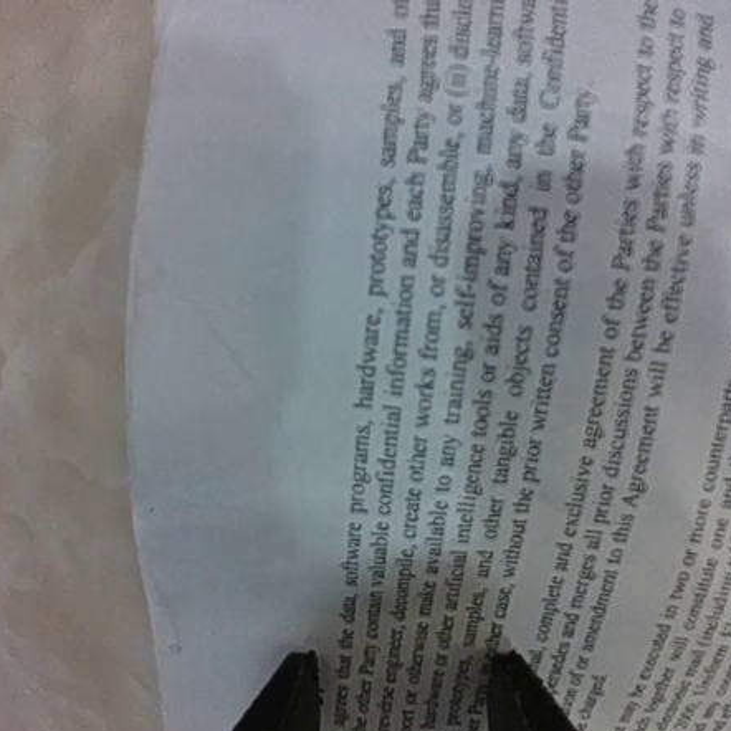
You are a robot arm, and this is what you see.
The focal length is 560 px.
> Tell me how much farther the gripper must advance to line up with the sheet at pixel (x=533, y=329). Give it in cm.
1.0 cm or so.
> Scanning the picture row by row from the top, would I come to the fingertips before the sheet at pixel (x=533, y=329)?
No.
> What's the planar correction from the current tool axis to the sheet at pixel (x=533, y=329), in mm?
Move the gripper 17 mm right and 62 mm up.
